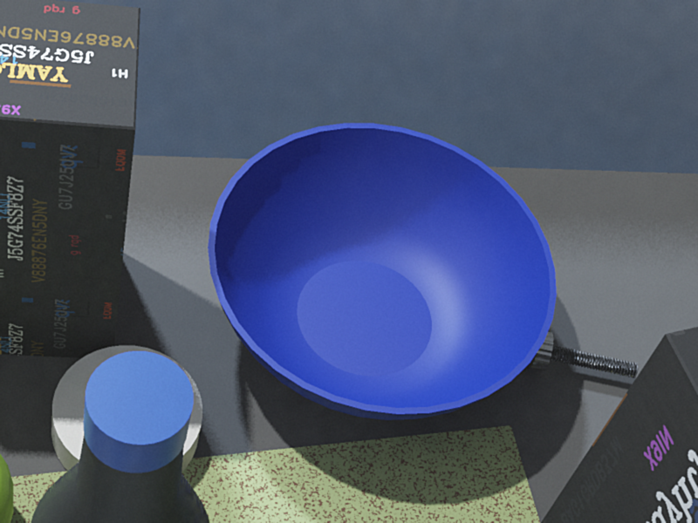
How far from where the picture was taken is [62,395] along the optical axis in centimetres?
64.4

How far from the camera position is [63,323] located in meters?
0.655

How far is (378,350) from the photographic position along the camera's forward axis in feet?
2.320

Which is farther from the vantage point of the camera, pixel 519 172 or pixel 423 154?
pixel 519 172

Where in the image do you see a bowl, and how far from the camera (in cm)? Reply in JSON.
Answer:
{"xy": [381, 270], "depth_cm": 73.5}

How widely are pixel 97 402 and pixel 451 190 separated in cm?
35.7

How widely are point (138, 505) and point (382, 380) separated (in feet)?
0.912

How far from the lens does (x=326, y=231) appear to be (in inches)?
28.98

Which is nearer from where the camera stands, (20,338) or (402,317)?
(20,338)

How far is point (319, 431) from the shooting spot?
2.232ft

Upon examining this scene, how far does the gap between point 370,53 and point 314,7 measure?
6.0cm

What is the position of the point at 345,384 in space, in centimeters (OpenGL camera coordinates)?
(-0.1, -5.8, -69.1)

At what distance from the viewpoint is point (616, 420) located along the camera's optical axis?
53.5 centimetres

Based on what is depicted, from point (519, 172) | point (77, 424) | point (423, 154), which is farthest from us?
point (519, 172)

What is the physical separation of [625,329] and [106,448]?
399 millimetres

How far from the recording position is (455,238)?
0.736 meters

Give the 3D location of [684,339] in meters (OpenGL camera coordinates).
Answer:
(0.113, -0.026, -0.492)

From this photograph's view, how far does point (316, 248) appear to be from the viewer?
2.407 ft
